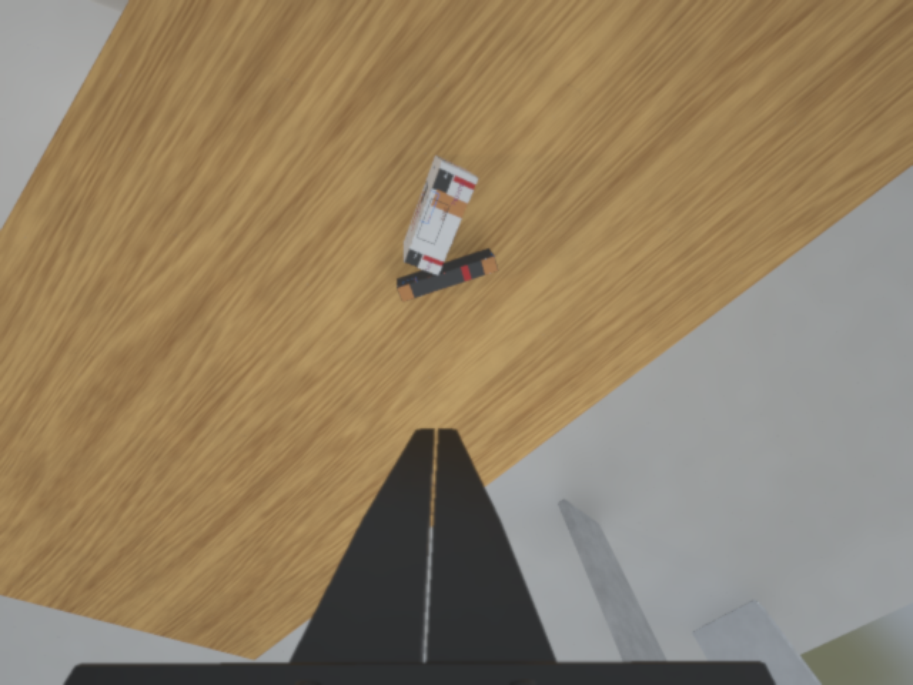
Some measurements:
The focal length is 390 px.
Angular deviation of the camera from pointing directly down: 30 degrees
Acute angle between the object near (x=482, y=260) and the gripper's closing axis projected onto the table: 16 degrees
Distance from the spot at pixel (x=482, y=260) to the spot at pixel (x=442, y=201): 9 cm
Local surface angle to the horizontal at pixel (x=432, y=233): 0 degrees
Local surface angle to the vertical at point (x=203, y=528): 90 degrees
